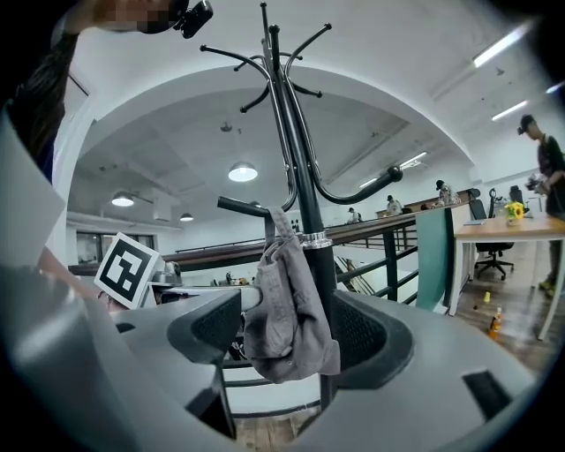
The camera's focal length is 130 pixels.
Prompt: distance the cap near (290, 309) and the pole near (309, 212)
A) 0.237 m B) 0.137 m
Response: B

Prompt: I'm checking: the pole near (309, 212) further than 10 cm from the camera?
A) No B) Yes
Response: B

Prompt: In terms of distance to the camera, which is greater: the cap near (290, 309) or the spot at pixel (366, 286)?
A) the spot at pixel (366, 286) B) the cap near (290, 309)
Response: A

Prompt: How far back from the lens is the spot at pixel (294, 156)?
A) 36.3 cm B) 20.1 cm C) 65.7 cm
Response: B

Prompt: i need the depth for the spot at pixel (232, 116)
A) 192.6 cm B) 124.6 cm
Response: A

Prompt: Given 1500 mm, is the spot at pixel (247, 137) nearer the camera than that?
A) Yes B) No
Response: B

